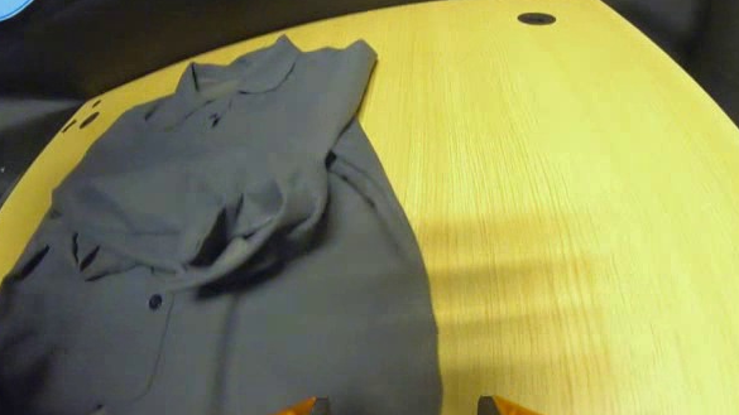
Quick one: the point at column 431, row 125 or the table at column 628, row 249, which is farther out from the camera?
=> Of the table at column 628, row 249 and the point at column 431, row 125, the more remote from the camera is the point at column 431, row 125.
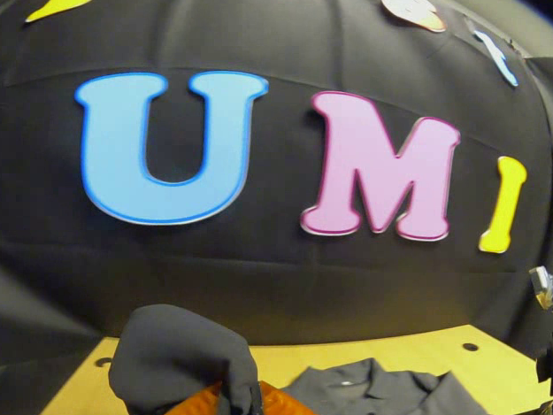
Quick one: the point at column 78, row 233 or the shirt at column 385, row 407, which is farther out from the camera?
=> Of the shirt at column 385, row 407 and the point at column 78, row 233, the more remote from the camera is the point at column 78, row 233.
